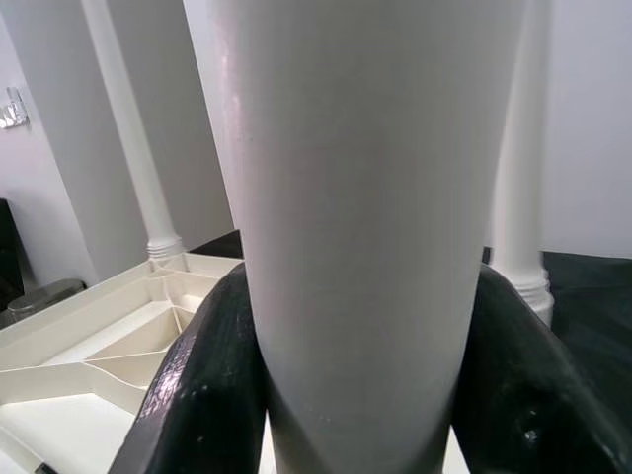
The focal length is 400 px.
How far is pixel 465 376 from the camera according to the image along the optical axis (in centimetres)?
6.3

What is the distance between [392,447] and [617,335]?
355 mm

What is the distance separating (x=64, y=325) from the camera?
415 millimetres

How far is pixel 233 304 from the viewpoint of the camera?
0.066 meters

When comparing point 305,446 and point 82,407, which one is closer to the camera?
point 305,446

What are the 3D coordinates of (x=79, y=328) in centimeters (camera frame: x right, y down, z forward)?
(-25.0, 10.3, 41.8)

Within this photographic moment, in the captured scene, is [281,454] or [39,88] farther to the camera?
[39,88]

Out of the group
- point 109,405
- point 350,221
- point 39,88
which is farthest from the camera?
point 39,88

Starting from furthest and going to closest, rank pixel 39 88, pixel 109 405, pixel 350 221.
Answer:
pixel 39 88 → pixel 109 405 → pixel 350 221

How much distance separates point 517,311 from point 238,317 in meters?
0.044

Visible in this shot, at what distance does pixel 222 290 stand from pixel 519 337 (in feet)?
0.157

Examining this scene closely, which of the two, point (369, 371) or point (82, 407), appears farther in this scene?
point (82, 407)

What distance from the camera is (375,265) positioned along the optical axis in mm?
52

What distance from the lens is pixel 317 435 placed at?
0.202ft

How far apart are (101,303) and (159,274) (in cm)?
7.7

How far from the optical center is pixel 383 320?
5.3 cm

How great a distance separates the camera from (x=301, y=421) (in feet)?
0.203

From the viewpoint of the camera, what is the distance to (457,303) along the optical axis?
0.186 feet

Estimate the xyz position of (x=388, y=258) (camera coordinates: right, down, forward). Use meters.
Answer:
(0.009, 0.004, 0.052)

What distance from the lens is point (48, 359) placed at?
1.257 ft

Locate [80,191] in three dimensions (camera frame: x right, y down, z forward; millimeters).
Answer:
(-571, -97, 960)

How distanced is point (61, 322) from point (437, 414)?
1.508ft
